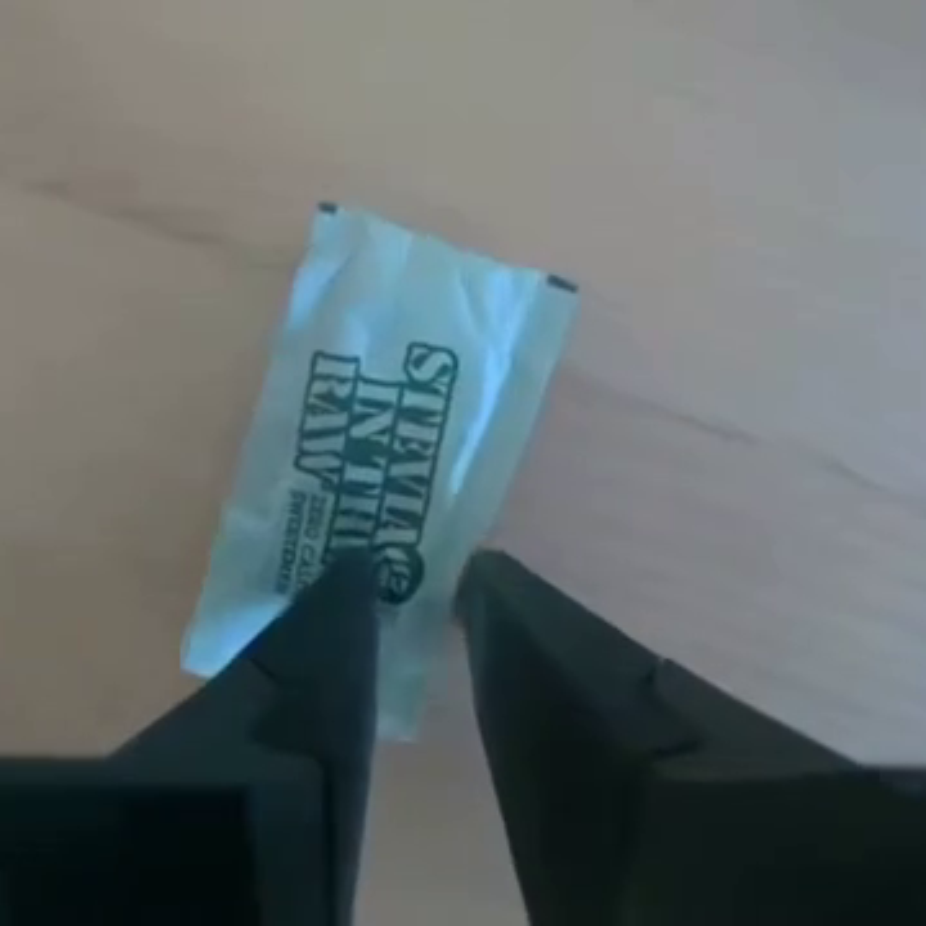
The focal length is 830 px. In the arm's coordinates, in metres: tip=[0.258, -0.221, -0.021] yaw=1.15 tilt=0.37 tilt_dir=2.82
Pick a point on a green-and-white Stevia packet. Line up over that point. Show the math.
Green-and-white Stevia packet: pixel (371, 477)
Spot straight below the gripper: (427, 598)
Error right in the picture ~ -0.007 m
Error up in the picture ~ 0.016 m
Picture right, in the arm's axes = (cos(yaw), sin(yaw)) = (cos(1.15), sin(1.15)) = (0.408, 0.913)
Picture up, in the arm's axes = (-sin(yaw), cos(yaw)) = (-0.913, 0.408)
Move = error right * picture right + error up * picture up = -0.007 * (0.408, 0.913) + 0.016 * (-0.913, 0.408) = (-0.017, 0.000) m
Goal = tip + move = (0.258, -0.221) + (-0.017, 0.000) = (0.241, -0.221) m
Length of the move = sqrt((-0.017)**2 + 0.000**2) = 0.017 m
Lined up already (within 0.02 m)? 0.017 < 0.02, so yes
